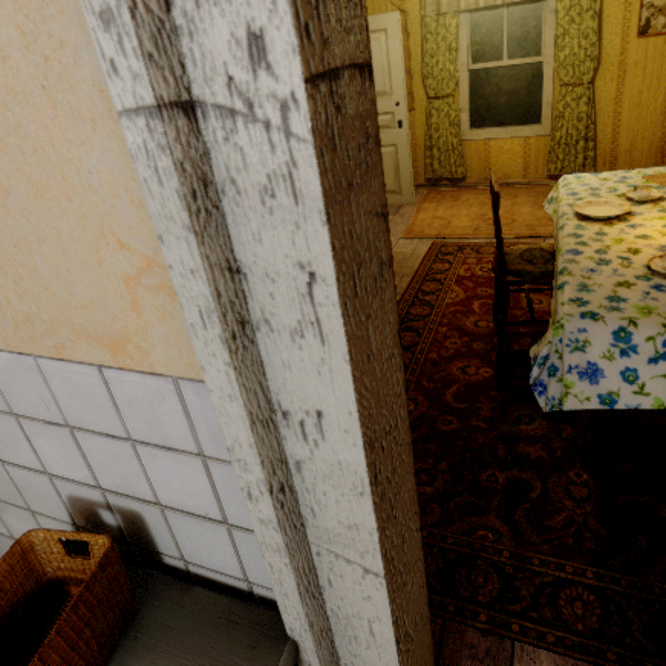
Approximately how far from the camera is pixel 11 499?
144 centimetres

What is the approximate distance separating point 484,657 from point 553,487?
791mm

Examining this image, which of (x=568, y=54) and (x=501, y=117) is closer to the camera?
(x=568, y=54)

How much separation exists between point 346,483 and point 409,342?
8.67 feet

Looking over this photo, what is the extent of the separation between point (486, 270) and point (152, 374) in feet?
12.1

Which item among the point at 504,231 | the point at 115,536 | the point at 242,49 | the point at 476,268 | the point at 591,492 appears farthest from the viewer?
the point at 504,231

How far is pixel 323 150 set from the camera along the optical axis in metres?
0.54

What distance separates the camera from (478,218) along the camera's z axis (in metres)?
5.15

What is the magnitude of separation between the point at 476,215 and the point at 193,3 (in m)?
5.15

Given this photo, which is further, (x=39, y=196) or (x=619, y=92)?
(x=619, y=92)

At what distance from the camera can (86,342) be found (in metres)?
0.89

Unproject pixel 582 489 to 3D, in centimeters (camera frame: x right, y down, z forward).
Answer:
(112, 68, 224)

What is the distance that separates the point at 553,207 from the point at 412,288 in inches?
49.3

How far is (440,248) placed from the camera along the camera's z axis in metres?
4.64

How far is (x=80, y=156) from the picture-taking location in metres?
0.66

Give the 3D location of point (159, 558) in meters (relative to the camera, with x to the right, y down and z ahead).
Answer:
(-0.41, 0.53, 1.26)

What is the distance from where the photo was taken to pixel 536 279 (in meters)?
2.74

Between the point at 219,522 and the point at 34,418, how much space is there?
47 centimetres

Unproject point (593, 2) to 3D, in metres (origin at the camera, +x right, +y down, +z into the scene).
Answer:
(2.68, -3.40, 4.58)

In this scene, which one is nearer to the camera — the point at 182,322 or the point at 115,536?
the point at 182,322

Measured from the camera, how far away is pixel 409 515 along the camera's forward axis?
105cm

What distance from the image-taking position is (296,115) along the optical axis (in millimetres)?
505

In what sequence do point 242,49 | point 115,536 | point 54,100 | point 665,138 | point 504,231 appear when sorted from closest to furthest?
point 242,49
point 54,100
point 115,536
point 504,231
point 665,138
